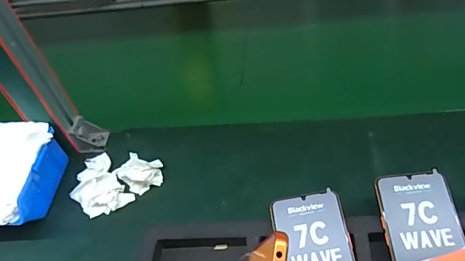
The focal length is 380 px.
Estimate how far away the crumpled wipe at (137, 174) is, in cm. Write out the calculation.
Edges: (129, 153), (161, 185)
True span: about 6.2 cm
Span in pixels = sqrt((161 - 129)^2 + (185 - 153)^2) = 45 px
Depth = focal length * true span / span in pixels = 380 * 6.2 / 45 = 52.4 cm
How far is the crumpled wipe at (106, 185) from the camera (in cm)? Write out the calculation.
Edges: (86, 160), (118, 208)
True span: about 7.9 cm
Span in pixels = sqrt((118 - 86)^2 + (208 - 160)^2) = 58 px
Depth = focal length * true span / span in pixels = 380 * 7.9 / 58 = 51.8 cm
